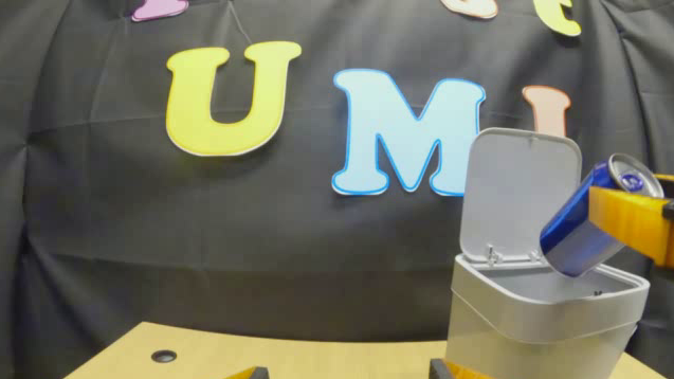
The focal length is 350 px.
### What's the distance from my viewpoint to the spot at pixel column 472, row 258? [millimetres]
454 millimetres

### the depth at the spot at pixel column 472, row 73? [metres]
0.840 metres

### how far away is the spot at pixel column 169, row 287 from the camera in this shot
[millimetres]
754 millimetres

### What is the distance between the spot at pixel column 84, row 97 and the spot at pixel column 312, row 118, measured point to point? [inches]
27.4 inches

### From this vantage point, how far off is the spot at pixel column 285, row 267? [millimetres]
760 millimetres

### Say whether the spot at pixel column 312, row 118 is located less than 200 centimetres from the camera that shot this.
Yep

